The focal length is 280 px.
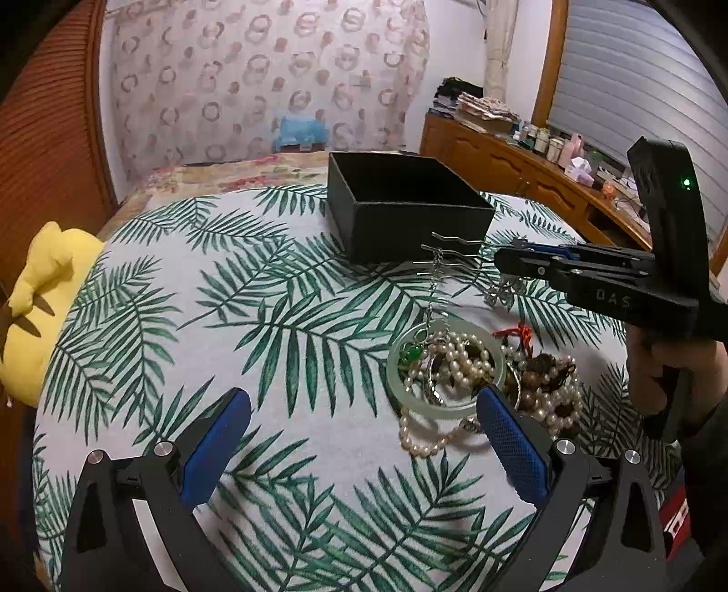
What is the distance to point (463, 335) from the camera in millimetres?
170

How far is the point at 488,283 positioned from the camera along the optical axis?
0.775ft

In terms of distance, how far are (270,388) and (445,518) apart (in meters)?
0.12

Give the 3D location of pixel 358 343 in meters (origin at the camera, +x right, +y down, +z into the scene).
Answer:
(-0.004, 0.021, 0.178)

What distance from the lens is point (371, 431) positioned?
14.1cm

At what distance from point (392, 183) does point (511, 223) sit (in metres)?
0.17

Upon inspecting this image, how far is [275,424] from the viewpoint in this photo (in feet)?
0.45

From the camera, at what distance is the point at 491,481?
12.4 cm

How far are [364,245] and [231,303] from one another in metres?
0.11

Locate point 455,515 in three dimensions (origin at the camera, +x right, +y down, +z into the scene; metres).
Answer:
(0.047, 0.106, 0.111)

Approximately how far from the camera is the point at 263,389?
0.15m

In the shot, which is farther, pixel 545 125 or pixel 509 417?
pixel 545 125

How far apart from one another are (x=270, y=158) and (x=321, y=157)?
0.26 m

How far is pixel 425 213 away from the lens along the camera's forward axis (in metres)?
0.20

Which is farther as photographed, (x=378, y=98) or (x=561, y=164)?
(x=378, y=98)

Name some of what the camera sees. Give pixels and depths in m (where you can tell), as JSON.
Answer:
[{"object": "black box", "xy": [405, 205], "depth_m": 0.193}, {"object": "pale green bangle", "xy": [396, 378]}, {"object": "fine chain", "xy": [432, 296]}, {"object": "silver hair comb", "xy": [448, 262], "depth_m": 0.248}, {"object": "red cord", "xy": [519, 333]}, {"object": "green bead", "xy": [412, 353], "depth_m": 0.168}]

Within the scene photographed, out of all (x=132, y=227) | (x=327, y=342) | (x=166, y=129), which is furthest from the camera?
(x=166, y=129)

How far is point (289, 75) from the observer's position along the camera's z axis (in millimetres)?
1361
